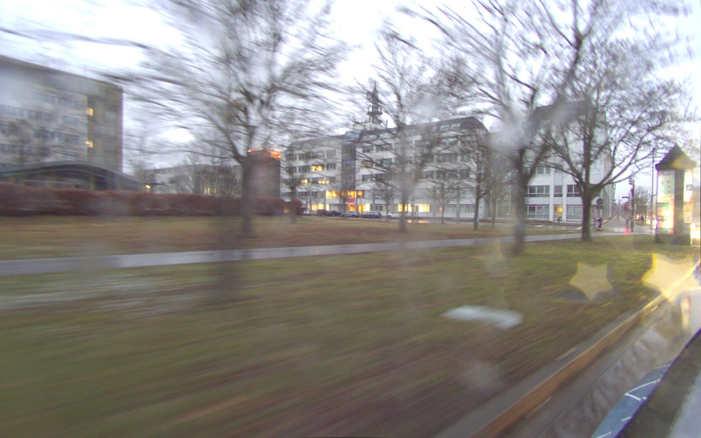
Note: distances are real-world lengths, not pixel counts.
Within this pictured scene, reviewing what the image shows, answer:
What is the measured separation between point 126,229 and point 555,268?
65.1 ft

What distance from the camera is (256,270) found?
7.82m

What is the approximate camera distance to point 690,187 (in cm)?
1912

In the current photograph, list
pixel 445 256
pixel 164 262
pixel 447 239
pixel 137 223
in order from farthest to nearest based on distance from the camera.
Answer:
1. pixel 137 223
2. pixel 447 239
3. pixel 445 256
4. pixel 164 262

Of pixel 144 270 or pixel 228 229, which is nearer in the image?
pixel 144 270

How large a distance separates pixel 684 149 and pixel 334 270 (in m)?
19.3

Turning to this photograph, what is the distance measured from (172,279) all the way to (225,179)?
42.7 metres

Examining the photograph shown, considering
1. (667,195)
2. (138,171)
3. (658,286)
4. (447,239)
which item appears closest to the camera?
(658,286)

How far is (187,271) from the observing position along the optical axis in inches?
300

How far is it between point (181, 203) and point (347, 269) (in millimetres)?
26575

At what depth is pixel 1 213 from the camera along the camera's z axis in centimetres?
2211

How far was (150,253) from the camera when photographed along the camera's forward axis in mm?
10338

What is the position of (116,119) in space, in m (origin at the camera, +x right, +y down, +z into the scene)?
(-5.28, -2.11, 8.33)

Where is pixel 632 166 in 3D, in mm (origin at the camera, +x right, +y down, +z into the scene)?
(13727, -2242, 17331)

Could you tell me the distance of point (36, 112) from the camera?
26019 mm

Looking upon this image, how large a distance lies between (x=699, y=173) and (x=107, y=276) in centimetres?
2631

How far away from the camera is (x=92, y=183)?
43.6 meters

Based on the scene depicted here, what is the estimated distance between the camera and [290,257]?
10.00 m

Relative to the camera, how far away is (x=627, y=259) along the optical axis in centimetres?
1081

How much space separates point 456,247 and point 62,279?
11684 mm

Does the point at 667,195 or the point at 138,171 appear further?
the point at 138,171

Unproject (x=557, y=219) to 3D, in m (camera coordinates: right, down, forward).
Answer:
(36.96, 0.76, 63.21)

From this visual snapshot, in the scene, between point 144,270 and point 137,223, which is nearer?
point 144,270
